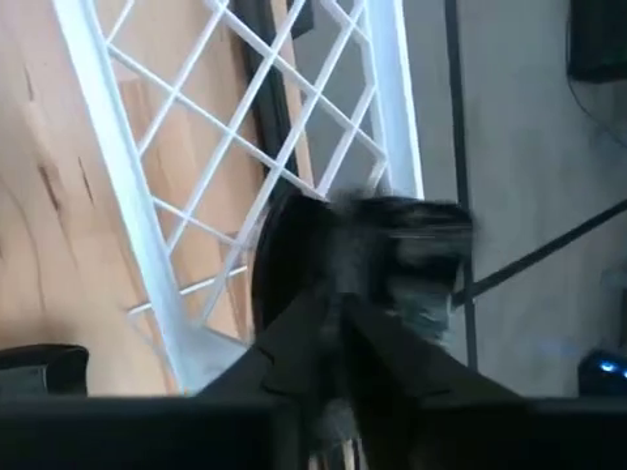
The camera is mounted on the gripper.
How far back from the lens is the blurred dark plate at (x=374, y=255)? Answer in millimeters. In camera coordinates, the blurred dark plate at (x=374, y=255) has a depth of 108 millimeters.
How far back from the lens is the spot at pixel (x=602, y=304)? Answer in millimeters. In camera coordinates, the spot at pixel (x=602, y=304) has a depth of 2923 millimeters.
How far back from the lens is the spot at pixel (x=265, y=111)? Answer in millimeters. In camera coordinates, the spot at pixel (x=265, y=111) has a depth of 318 millimeters.
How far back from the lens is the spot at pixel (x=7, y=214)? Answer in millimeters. In camera coordinates, the spot at pixel (x=7, y=214) has a depth of 237 millimeters.
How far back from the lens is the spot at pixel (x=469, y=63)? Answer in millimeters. In camera coordinates, the spot at pixel (x=469, y=63) has a depth of 1749 millimeters.
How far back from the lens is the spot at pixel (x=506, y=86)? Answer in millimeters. In camera coordinates, the spot at pixel (x=506, y=86) has a depth of 1927 millimeters.
